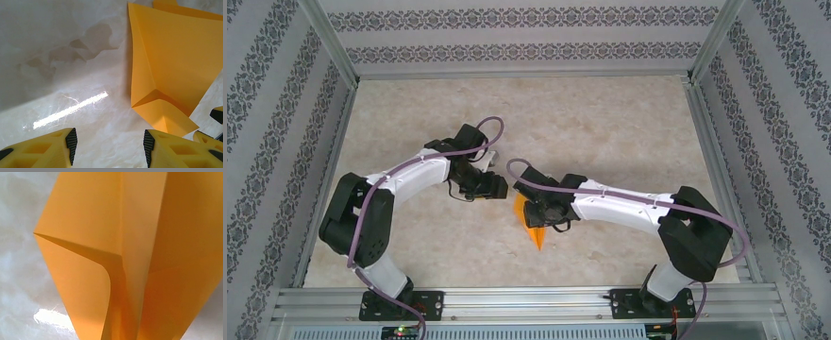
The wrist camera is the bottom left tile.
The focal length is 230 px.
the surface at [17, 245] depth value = 15.1 centimetres
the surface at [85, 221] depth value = 13.0 centimetres
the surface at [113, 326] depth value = 12.0 centimetres
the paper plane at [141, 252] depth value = 11.4 centimetres
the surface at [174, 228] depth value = 11.3 centimetres
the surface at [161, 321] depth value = 11.3 centimetres
